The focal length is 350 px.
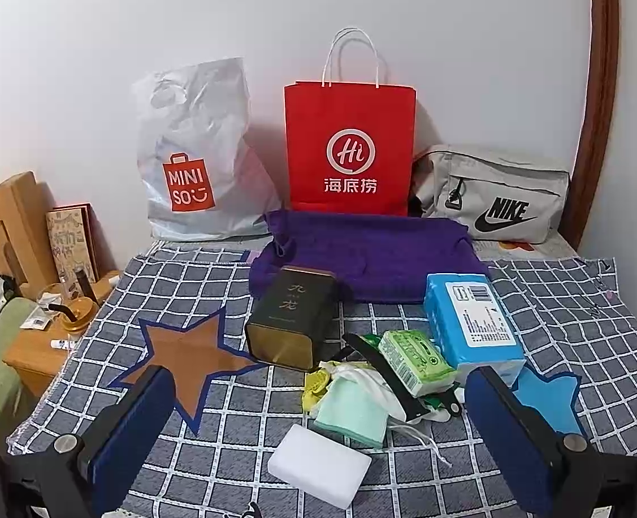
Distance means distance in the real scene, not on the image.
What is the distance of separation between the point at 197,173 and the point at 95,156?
416 mm

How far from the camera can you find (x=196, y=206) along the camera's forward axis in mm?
565

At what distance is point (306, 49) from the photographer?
602 mm

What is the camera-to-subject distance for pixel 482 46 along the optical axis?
22.64 inches

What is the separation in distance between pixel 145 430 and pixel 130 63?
2.608 ft

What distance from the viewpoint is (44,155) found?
0.69m

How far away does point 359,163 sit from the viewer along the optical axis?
606mm

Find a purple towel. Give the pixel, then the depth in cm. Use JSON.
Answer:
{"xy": [367, 254], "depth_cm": 59.2}

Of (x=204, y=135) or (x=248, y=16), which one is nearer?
(x=204, y=135)

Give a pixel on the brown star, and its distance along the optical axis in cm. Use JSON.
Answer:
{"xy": [191, 358], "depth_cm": 39.6}

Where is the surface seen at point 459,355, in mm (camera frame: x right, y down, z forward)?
(149, 101, 335)

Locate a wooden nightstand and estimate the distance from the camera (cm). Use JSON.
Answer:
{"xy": [39, 358], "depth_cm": 56.9}

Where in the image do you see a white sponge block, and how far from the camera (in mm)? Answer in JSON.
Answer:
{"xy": [320, 463], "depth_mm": 261}

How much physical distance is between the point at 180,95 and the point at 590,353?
0.73m

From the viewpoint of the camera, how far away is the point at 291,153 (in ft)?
1.99

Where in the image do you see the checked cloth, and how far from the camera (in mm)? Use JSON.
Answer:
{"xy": [225, 448], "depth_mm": 299}

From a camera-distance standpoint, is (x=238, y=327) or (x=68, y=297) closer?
(x=238, y=327)

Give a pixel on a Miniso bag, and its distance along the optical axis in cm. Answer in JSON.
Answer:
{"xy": [197, 160], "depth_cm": 51.7}

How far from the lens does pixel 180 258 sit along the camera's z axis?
57.6 cm

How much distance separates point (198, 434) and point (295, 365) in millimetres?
139

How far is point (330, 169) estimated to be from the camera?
0.62 metres

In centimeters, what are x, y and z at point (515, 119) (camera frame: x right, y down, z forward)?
(44.8, -32.2, 65.6)

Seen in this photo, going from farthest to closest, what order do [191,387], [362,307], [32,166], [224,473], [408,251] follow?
1. [32,166]
2. [408,251]
3. [362,307]
4. [191,387]
5. [224,473]
